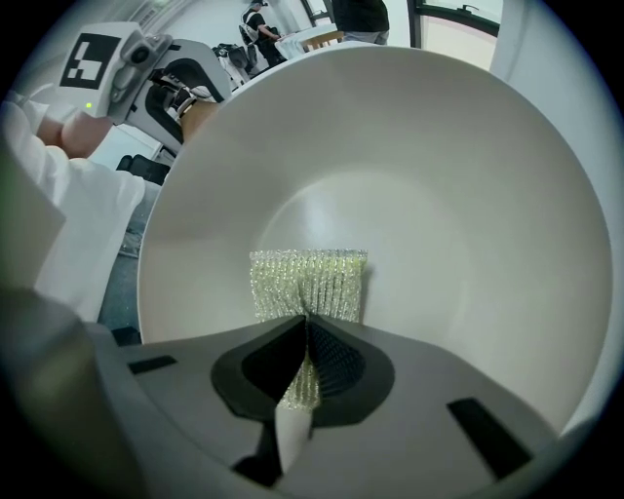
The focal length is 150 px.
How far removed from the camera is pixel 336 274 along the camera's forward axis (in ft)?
0.401

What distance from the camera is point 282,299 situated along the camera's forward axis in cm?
12.3

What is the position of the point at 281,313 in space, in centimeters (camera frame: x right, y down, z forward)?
(-2.6, 5.9, 12.1)

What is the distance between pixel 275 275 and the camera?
124 mm

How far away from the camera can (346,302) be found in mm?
120

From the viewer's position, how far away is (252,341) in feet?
0.216

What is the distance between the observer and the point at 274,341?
0.072 m

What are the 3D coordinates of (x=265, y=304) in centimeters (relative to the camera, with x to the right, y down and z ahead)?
(-4.1, 5.2, 12.3)

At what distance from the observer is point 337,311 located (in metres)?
0.119

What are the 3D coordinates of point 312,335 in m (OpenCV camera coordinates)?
(0.001, 0.066, 0.099)

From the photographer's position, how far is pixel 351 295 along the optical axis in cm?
12.0

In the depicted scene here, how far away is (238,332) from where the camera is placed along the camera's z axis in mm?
72

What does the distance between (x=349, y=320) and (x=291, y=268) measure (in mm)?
68

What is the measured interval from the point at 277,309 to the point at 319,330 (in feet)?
0.150
